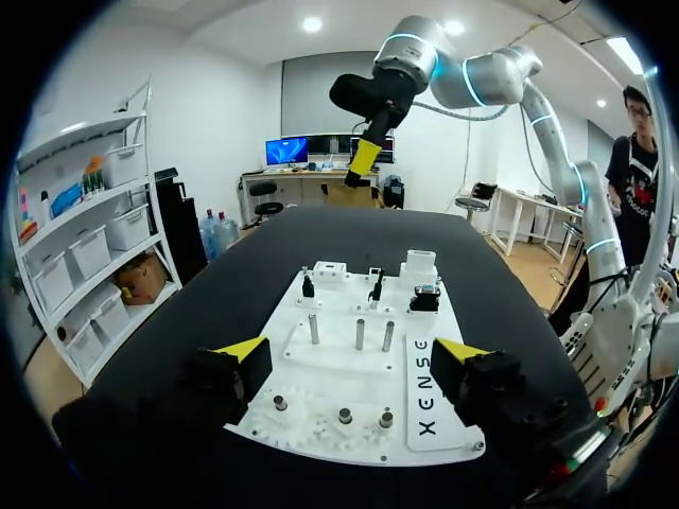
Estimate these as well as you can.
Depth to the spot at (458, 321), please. 277 mm.
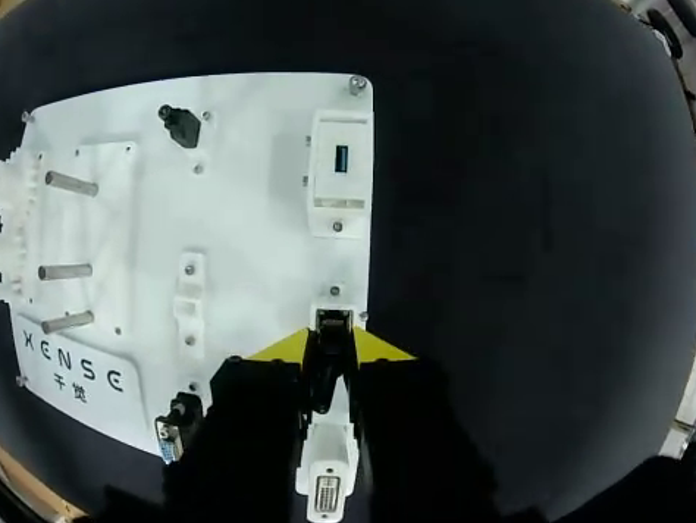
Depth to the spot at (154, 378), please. 154 mm.
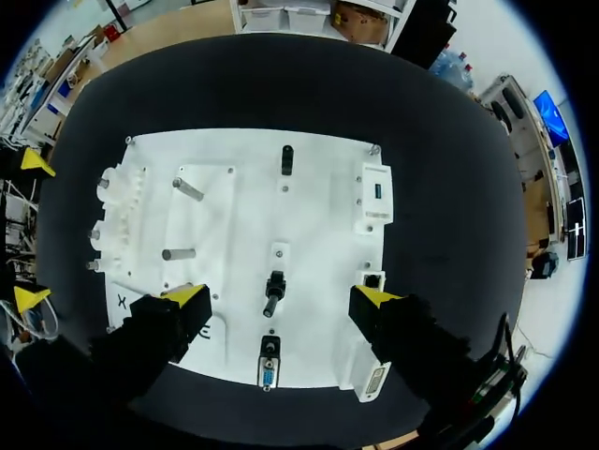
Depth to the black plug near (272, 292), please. 129 mm.
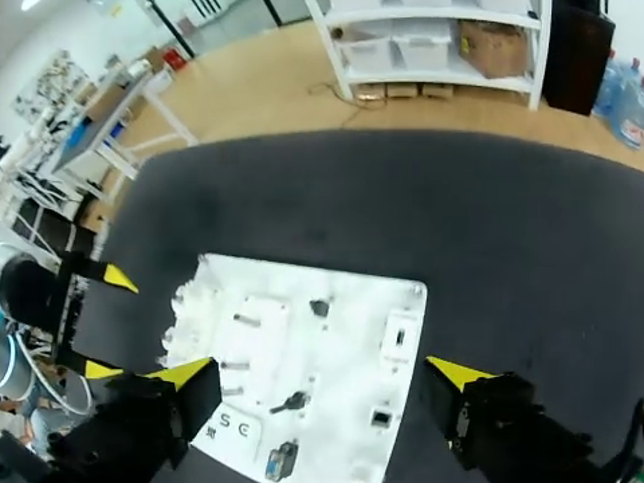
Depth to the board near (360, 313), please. 272 mm.
